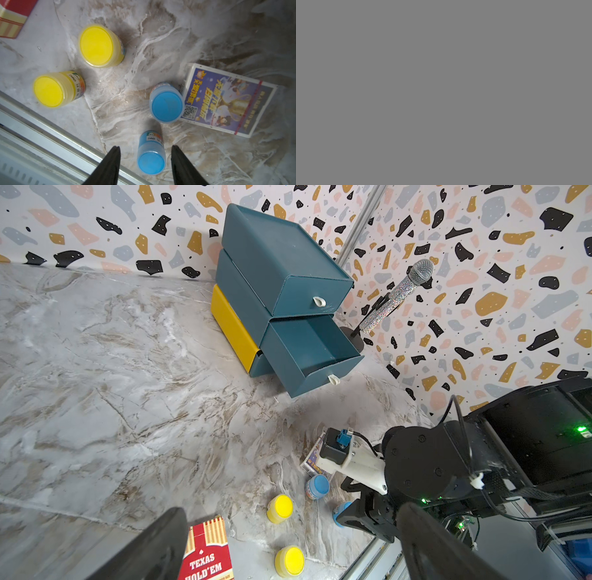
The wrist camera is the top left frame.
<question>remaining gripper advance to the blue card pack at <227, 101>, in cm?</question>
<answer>Approximately 3 centimeters</answer>
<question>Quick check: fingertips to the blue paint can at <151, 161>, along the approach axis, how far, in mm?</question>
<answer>Approximately 9 millimeters</answer>
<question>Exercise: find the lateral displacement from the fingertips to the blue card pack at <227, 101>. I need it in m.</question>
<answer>Right: 0.09 meters</answer>
